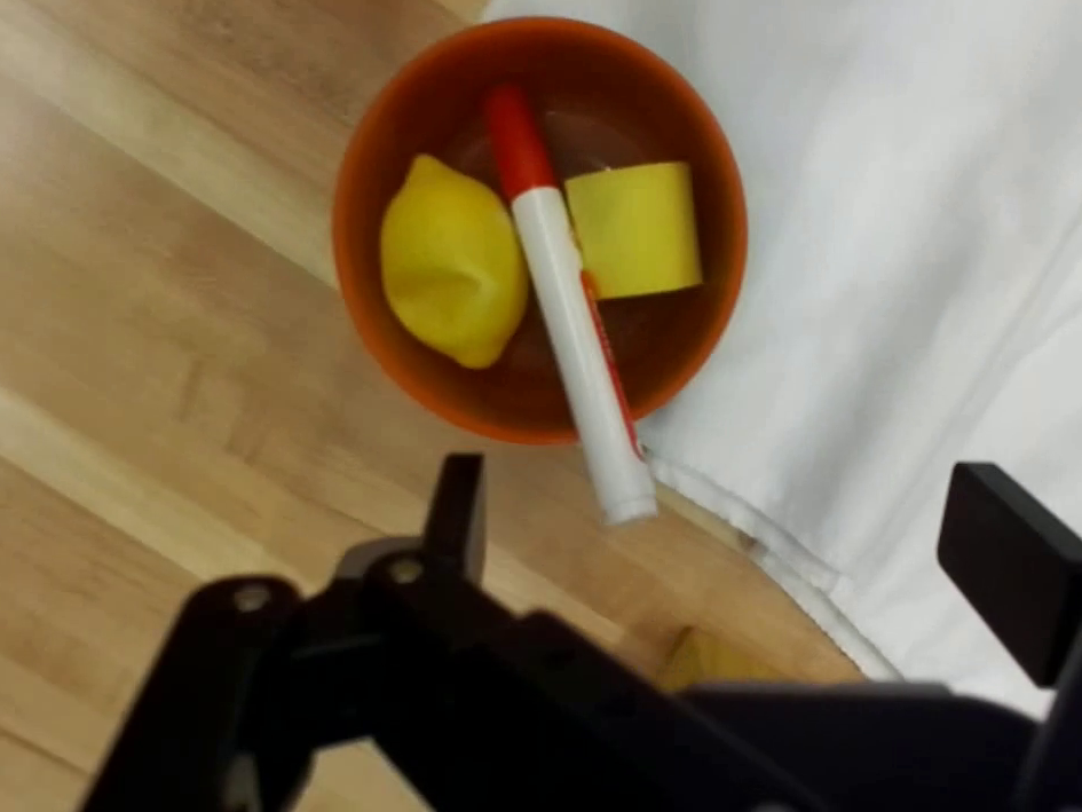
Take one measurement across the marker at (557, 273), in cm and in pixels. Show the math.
Actual size ≈ 13.7 cm
Edge pixels: (499, 87), (634, 519)
Apparent size = √((634 - 499)² + (519 - 87)²) = 453 px
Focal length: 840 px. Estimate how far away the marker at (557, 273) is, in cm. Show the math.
Distance = focal length · actual size / apparent size = 840 · 13.7 / 453 = 25.4 cm
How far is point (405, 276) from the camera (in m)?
0.25
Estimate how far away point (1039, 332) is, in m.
0.30
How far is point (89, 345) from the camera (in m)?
0.32
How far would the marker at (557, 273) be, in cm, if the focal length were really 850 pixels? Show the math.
Distance = focal length · actual size / apparent size = 850 · 13.7 / 453 = 25.7 cm
